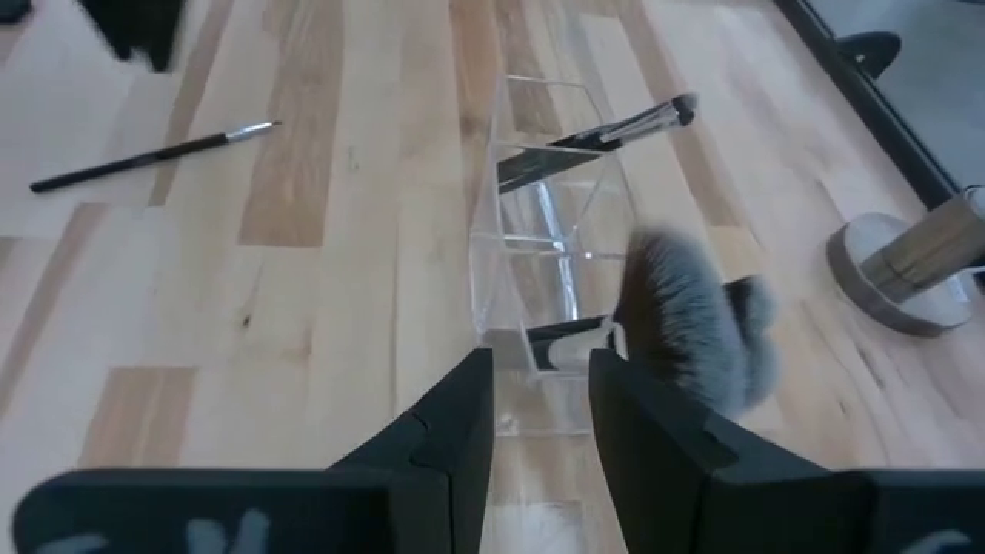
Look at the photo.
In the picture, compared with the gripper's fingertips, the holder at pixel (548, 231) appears higher.
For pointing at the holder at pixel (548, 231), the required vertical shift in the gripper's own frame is down.
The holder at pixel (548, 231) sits 22.7 centimetres from the gripper's fingertips.
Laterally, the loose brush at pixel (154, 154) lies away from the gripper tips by 21.9 centimetres left.
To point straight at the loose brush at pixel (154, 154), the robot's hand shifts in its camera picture up.
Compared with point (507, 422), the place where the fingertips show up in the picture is higher.
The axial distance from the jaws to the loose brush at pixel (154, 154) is 21.5 centimetres.
